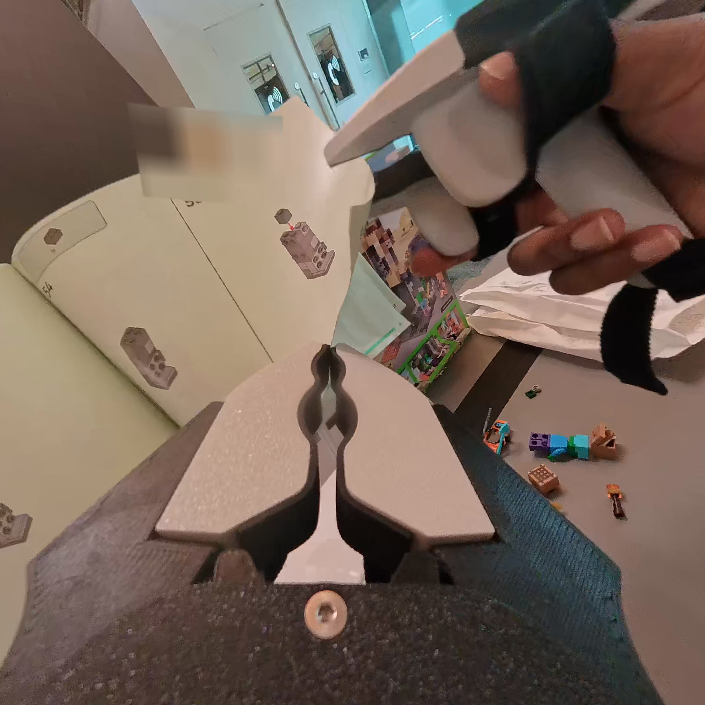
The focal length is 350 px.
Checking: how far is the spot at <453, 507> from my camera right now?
about 6.8 cm
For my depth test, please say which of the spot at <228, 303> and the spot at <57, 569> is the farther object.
the spot at <228, 303>
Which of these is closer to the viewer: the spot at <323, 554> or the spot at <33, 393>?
the spot at <33, 393>
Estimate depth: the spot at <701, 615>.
about 20.9 cm
